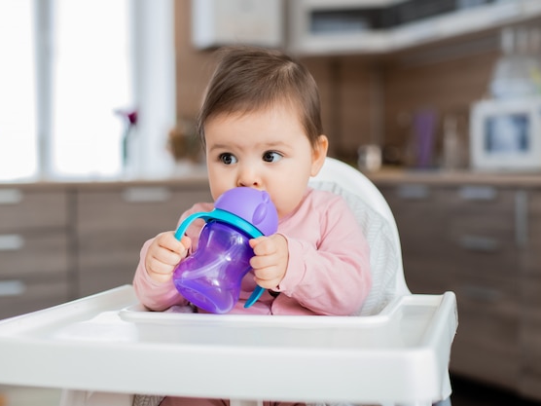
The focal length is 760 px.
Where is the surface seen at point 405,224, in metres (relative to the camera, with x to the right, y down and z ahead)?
(0.54, 0.09, 3.09)

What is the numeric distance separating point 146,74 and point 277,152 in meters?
3.00

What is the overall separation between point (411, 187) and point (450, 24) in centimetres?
72

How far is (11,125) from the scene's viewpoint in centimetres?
367

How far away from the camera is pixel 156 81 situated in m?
3.91

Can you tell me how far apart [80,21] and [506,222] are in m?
2.33

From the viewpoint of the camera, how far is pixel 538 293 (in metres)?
2.53

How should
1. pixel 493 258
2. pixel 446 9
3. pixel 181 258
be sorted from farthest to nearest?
pixel 446 9 > pixel 493 258 > pixel 181 258

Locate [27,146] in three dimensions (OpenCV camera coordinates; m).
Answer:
(-1.19, -0.28, 3.72)

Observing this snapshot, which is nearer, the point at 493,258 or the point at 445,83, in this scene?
the point at 493,258

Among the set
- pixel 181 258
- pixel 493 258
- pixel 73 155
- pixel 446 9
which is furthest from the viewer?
pixel 73 155

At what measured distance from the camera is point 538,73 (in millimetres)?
2902

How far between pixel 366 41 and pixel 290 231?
2589 millimetres

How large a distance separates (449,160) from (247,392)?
289cm

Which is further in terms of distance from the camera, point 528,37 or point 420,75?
point 420,75

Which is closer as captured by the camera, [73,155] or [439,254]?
[439,254]

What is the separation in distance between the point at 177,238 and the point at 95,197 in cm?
219

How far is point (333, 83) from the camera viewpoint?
4063 millimetres

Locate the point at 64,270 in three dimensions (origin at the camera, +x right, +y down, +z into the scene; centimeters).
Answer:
(-81, 26, 299)

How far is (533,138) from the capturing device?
9.04ft

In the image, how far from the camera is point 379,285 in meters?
1.25

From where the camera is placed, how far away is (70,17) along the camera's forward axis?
149 inches

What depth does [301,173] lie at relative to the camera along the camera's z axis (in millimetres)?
1120
